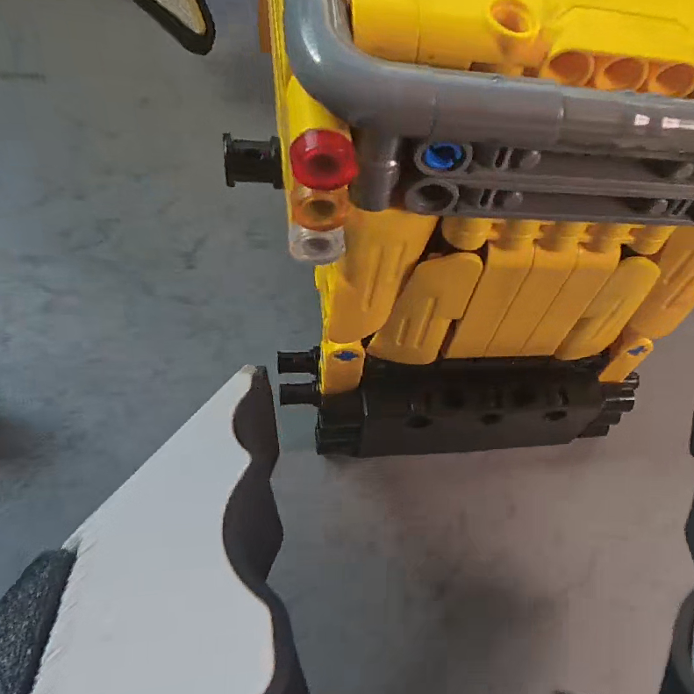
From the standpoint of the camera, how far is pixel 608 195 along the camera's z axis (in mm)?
100

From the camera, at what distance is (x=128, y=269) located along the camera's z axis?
0.193 metres

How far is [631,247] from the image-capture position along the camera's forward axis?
0.376 feet

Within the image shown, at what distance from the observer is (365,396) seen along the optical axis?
0.151 meters

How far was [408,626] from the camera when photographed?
152 millimetres

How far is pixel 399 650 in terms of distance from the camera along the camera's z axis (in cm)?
15.0

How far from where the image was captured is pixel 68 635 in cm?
8.0
